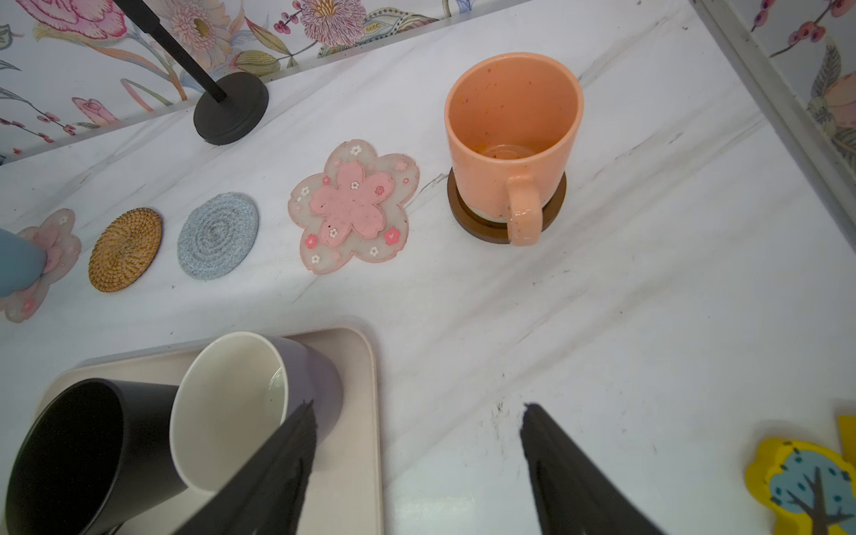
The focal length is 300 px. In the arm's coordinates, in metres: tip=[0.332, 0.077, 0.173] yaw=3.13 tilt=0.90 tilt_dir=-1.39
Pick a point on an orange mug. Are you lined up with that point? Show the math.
Orange mug: pixel (515, 101)
Going straight down, the gripper lands at: (461, 403)
Offset right in the picture: about 0.066 m
Offset up in the picture: about 0.210 m
Picture right, in the arm's axes = (cos(yaw), sin(yaw)) = (cos(3.13), sin(3.13)) = (-1.000, 0.012)
Picture up, in the arm's axes = (-sin(yaw), cos(yaw)) = (-0.012, -1.000)
Move = offset right * picture right + offset up * picture up = 0.066 * (-1.000, 0.012) + 0.210 * (-0.012, -1.000) = (-0.069, -0.209) m
Goal = tip + move = (0.332, 0.077) + (-0.069, -0.209) = (0.263, -0.132) m
Distance to move = sqrt((-0.069)^2 + (-0.209)^2) = 0.220 m
Lined up (within 0.02 m)? 0.220 >= 0.02, so no
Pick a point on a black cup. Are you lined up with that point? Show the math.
Black cup: pixel (93, 471)
Going straight down, the gripper lands at: (461, 403)
Offset right in the picture: about -0.267 m
Offset up in the picture: about -0.039 m
Picture right, in the arm's axes = (cos(yaw), sin(yaw)) = (cos(3.13), sin(3.13)) = (-1.000, 0.012)
Picture up, in the arm's axes = (-sin(yaw), cos(yaw)) = (-0.012, -1.000)
Move = offset right * picture right + offset up * picture up = -0.267 * (-1.000, 0.012) + (-0.039) * (-0.012, -1.000) = (0.267, 0.036) m
Goal = tip + move = (0.332, 0.077) + (0.267, 0.036) = (0.599, 0.113) m
Distance to move = sqrt(0.267^2 + 0.036^2) = 0.269 m
Lined up (within 0.02 m)? 0.269 >= 0.02, so no
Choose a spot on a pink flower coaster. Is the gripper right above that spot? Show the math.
Pink flower coaster: pixel (346, 203)
Going straight down, the gripper lands at: (461, 403)
Offset right in the picture: about -0.113 m
Offset up in the picture: about 0.188 m
Picture right, in the arm's axes = (cos(yaw), sin(yaw)) = (cos(3.13), sin(3.13)) = (-1.000, 0.012)
Picture up, in the arm's axes = (-sin(yaw), cos(yaw)) = (-0.012, -1.000)
Move = offset right * picture right + offset up * picture up = -0.113 * (-1.000, 0.012) + 0.188 * (-0.012, -1.000) = (0.111, -0.189) m
Goal = tip + move = (0.332, 0.077) + (0.111, -0.189) = (0.443, -0.112) m
Distance to move = sqrt(0.111^2 + (-0.189)^2) = 0.219 m
Lined up (within 0.02 m)? 0.219 >= 0.02, so no
